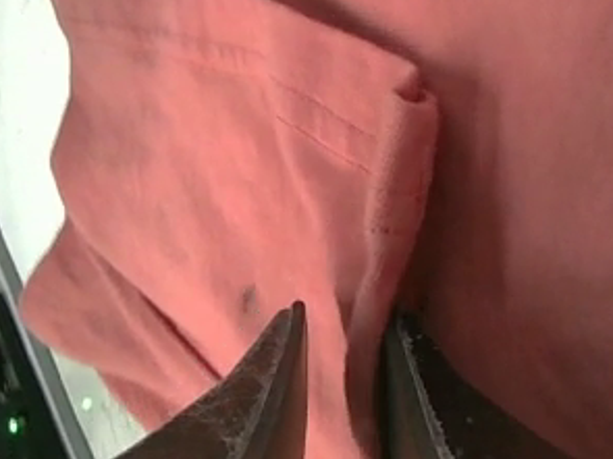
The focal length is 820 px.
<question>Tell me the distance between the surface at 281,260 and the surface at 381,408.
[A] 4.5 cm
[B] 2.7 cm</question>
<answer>[A] 4.5 cm</answer>
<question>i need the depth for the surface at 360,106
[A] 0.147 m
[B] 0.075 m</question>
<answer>[A] 0.147 m</answer>
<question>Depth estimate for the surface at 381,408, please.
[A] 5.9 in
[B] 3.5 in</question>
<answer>[A] 5.9 in</answer>
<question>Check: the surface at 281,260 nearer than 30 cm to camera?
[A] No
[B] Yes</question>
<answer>[B] Yes</answer>
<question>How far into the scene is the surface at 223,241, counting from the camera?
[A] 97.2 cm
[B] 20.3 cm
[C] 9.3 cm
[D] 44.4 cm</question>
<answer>[B] 20.3 cm</answer>
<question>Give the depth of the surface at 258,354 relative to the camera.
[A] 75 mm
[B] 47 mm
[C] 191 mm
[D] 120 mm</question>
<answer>[D] 120 mm</answer>
